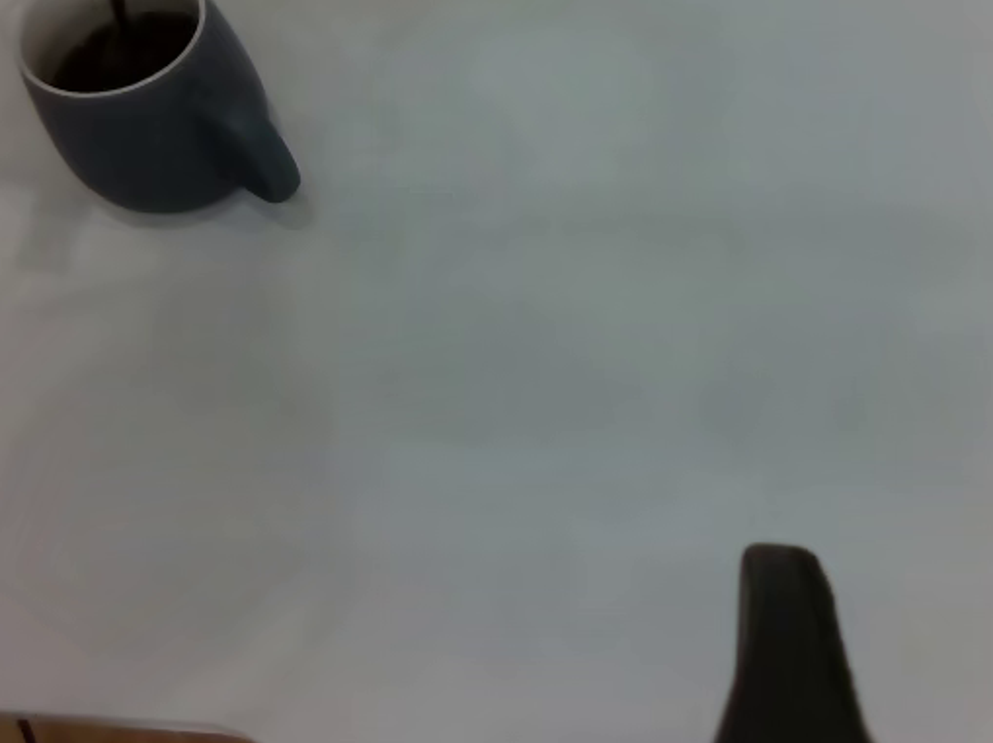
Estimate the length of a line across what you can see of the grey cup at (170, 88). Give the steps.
Actual size ≈ 9.0 cm
Endpoints: (57, 145), (245, 51)
Size in pixels = √((245 - 57)² + (145 - 51)²) = 210 px
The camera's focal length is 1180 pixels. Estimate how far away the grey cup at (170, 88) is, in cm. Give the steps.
Distance from the camera = focal length × actual size / size in pixels = 1180 × 9.0 / 210 = 50.6 cm
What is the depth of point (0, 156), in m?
0.57
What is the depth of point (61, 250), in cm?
54.6
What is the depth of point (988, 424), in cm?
50.0
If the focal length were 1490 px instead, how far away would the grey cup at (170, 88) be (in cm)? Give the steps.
Distance from the camera = focal length × actual size / size in pixels = 1490 × 9.0 / 210 = 63.9 cm
